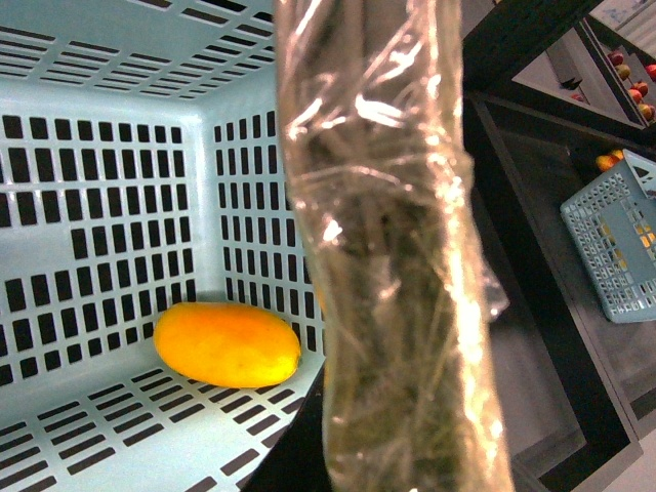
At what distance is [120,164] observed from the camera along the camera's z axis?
0.296 m

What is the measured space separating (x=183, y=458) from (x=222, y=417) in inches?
1.35

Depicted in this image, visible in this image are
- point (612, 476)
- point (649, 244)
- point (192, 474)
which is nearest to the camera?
point (192, 474)

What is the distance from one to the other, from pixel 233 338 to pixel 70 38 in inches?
7.71

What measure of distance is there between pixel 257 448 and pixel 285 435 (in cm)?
18.5

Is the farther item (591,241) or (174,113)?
(591,241)

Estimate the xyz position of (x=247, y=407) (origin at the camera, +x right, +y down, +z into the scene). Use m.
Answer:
(-0.053, 0.102, 0.268)

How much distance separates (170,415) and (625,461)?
724mm

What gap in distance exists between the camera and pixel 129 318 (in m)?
0.312

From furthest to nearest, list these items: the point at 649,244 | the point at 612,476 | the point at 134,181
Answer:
the point at 649,244 > the point at 612,476 > the point at 134,181

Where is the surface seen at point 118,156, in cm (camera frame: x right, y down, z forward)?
(-15.2, -6.9, 29.4)

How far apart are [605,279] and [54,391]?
1093 millimetres

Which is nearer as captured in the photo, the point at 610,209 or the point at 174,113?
the point at 174,113

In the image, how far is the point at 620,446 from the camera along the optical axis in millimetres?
663

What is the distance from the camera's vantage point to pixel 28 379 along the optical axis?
0.271 meters

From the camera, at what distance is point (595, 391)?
706 millimetres

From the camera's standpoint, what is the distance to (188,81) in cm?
27.1

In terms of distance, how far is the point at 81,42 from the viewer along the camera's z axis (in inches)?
7.95

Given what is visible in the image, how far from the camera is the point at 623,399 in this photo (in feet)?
2.330

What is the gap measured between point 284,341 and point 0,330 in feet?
0.596

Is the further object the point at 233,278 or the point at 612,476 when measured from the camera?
the point at 612,476

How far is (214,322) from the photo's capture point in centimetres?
29.3

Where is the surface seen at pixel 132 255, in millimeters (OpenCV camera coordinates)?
(-148, 3, 310)
